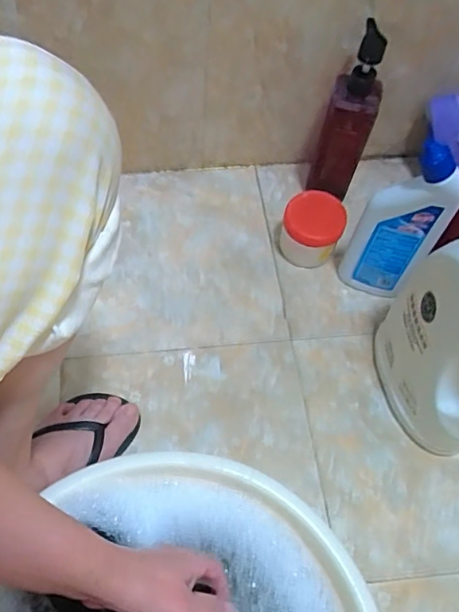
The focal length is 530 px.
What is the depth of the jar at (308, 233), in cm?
72.0
